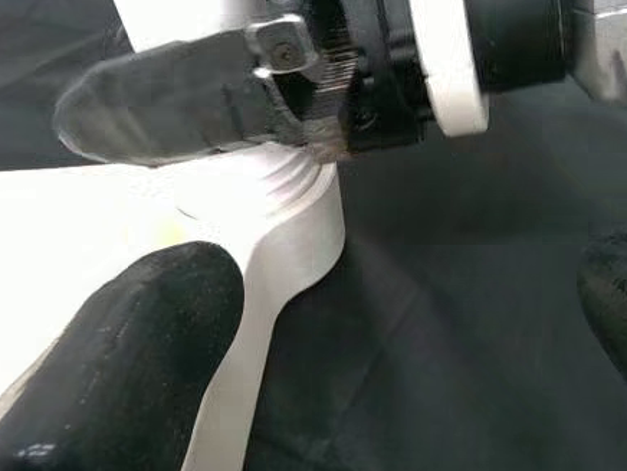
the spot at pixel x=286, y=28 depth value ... 4in
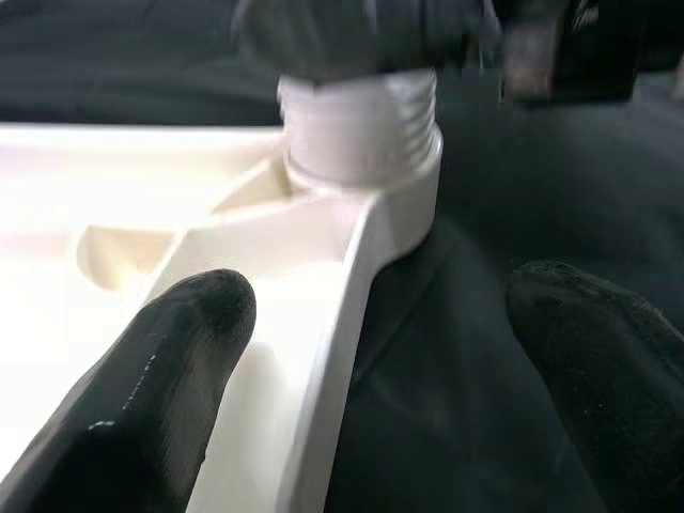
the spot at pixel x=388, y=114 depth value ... 6in
